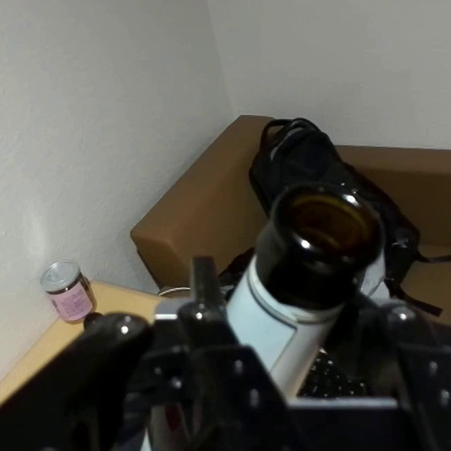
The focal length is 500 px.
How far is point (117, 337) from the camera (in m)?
0.114
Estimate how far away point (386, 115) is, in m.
1.363
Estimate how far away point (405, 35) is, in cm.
121.1
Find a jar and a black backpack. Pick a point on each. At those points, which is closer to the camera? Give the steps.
Jar: pixel (65, 283), depth ≈ 103.1 cm
Black backpack: pixel (297, 157), depth ≈ 126.4 cm
Compare the depths: 103.1 < 126.4
Answer: jar
